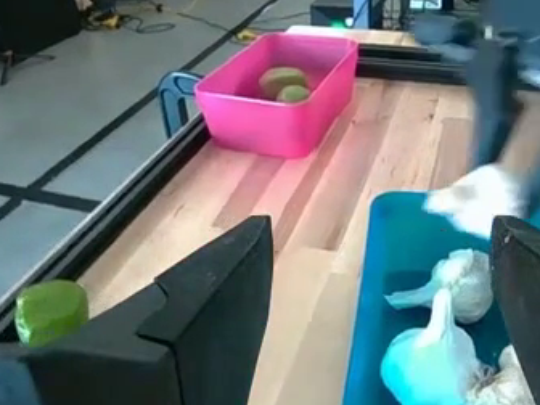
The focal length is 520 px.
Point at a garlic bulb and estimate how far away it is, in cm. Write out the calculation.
Pixel: (428, 365)
Edge pixels: (389, 388), (474, 349)
Size in pixels = sqrt((474 - 389)**2 + (388 - 349)**2) = 94 px
True size ~ 5.1 cm
Depth = focal length * true size / size in pixels = 520 * 5.1 / 94 = 28.2 cm
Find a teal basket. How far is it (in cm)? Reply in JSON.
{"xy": [413, 237], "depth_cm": 37.7}
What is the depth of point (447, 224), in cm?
36.9
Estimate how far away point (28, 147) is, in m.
2.33
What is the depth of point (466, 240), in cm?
37.3
